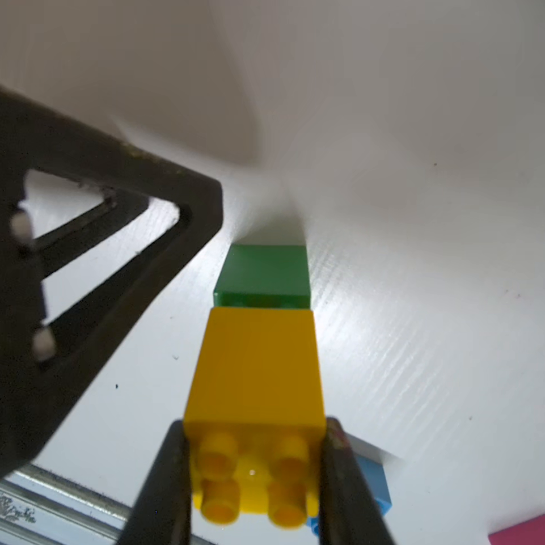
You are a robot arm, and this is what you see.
Between the green brick at (263, 273) and the yellow brick at (252, 419), which is nearer the lens?
A: the yellow brick
B: the green brick
-> A
How wide is the yellow brick at (252, 419), for grasping purposes?
A: 3 cm
B: 2 cm
C: 6 cm
-> A
